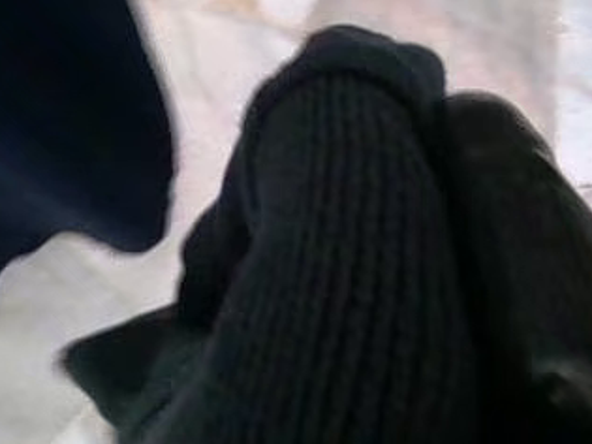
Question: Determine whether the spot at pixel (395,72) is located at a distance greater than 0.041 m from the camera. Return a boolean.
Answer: true

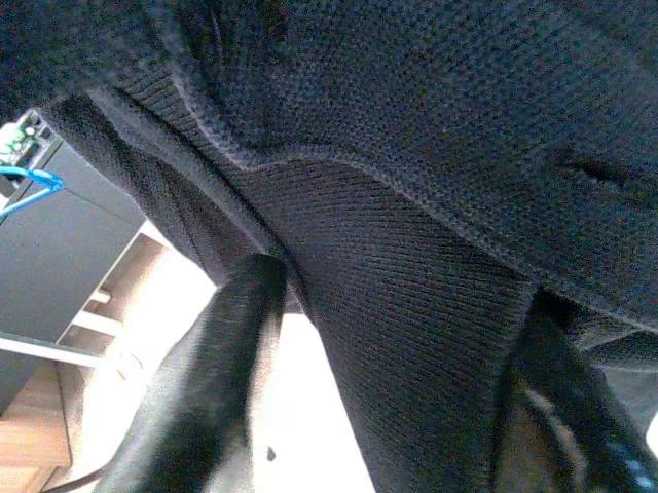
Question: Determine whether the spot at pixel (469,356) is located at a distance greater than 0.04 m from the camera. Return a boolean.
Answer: true

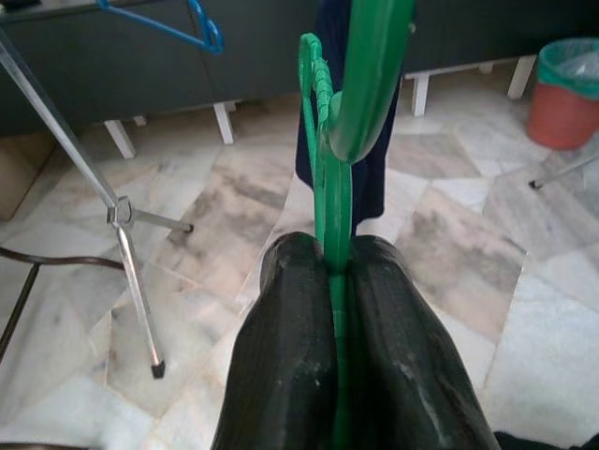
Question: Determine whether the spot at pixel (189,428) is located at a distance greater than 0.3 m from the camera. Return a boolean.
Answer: true

